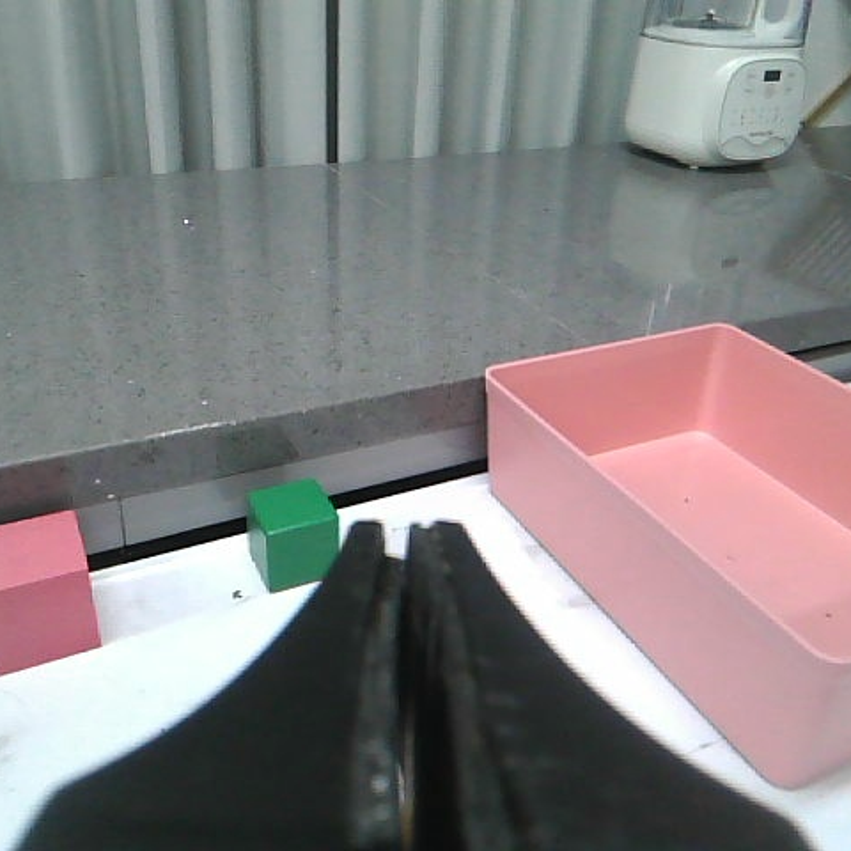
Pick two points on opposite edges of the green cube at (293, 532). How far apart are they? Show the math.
Actual span ≈ 6.5 cm
Opposite edges: (282, 485), (306, 581)
Span in pixels = √((306 − 282)² + (581 − 485)²) = 99 px
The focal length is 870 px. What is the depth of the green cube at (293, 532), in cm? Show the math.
Depth = focal length × actual span / span in pixels = 870 × 6.5 / 99 = 57.1 cm
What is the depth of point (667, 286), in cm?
82.3
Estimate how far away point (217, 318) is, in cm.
70.9
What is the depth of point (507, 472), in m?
0.625
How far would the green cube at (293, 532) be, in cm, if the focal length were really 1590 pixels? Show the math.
Depth = focal length × actual span / span in pixels = 1590 × 6.5 / 99 = 104.4 cm
